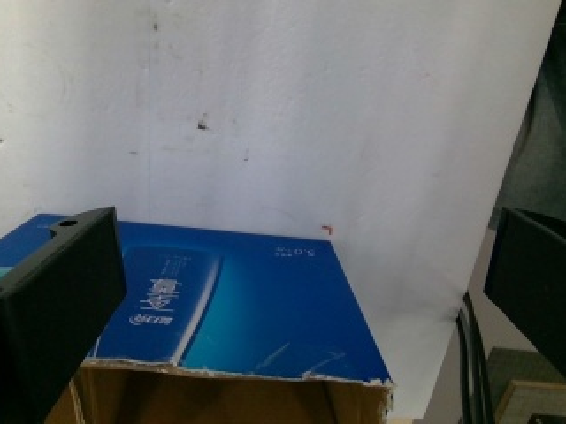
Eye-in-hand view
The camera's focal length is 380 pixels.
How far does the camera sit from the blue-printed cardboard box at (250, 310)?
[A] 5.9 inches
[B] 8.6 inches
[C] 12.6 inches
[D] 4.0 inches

[B] 8.6 inches

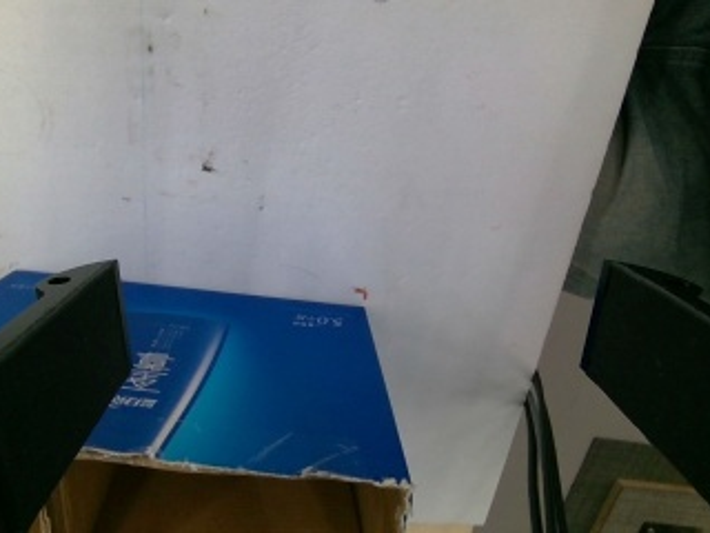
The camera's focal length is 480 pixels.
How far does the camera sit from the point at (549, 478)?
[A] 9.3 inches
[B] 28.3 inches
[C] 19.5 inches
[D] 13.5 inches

[D] 13.5 inches

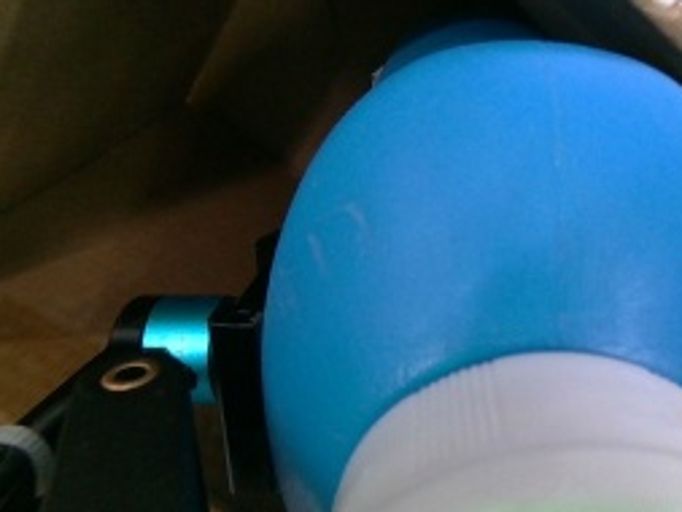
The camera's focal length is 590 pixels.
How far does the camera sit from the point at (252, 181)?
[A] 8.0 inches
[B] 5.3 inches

[A] 8.0 inches

